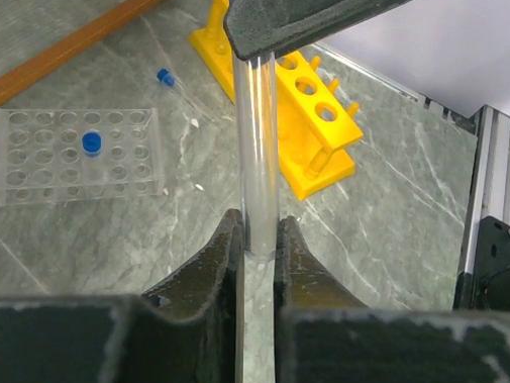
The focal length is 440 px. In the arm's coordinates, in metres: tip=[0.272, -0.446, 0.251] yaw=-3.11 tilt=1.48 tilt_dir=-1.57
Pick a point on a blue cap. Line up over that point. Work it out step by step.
Blue cap: at (165, 77)
Where the gripper would land: (266, 224)
Gap right in the image ≈ -0.061 m
Gap up in the image ≈ 0.270 m
Image right, in the arm's axes = (cos(yaw), sin(yaw)) = (cos(-3.11), sin(-3.11)) = (-1.000, -0.032)
Image up, in the arm's axes = (-sin(yaw), cos(yaw)) = (0.032, -1.000)
Move = gap right * image right + gap up * image up = -0.061 * (-1.000, -0.032) + 0.270 * (0.032, -1.000) = (0.070, -0.268) m
Goal = tip + move = (0.272, -0.446) + (0.070, -0.268) = (0.342, -0.714) m
Distance to move = sqrt(0.070^2 + (-0.268)^2) = 0.277 m
Already lined up (within 0.02 m)? 0.277 >= 0.02, so no
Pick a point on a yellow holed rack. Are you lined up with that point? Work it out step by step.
Yellow holed rack: at (316, 127)
Where the gripper would land: (266, 224)
Gap right in the image ≈ 0.078 m
Gap up in the image ≈ 0.177 m
Image right, in the arm's axes = (cos(yaw), sin(yaw)) = (cos(-3.11), sin(-3.11)) = (-1.000, -0.032)
Image up, in the arm's axes = (-sin(yaw), cos(yaw)) = (0.032, -1.000)
Move = gap right * image right + gap up * image up = 0.078 * (-1.000, -0.032) + 0.177 * (0.032, -1.000) = (-0.072, -0.179) m
Goal = tip + move = (0.272, -0.446) + (-0.072, -0.179) = (0.200, -0.625) m
Distance to move = sqrt((-0.072)^2 + (-0.179)^2) = 0.193 m
Lined up (within 0.02 m)? 0.193 >= 0.02, so no
